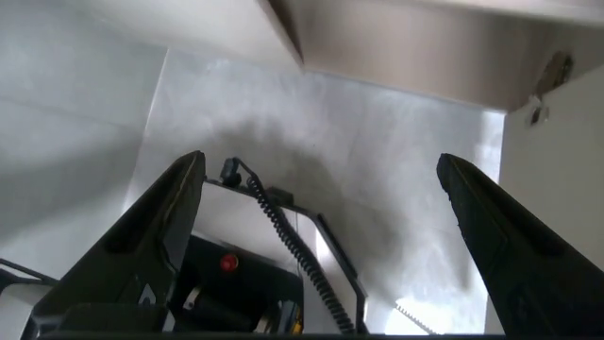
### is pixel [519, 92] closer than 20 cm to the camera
no

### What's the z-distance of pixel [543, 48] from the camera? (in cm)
43.9

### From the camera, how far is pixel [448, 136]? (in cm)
60.7

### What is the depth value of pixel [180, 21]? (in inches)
19.3

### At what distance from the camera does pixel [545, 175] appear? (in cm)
35.5

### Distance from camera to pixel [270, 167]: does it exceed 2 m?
no

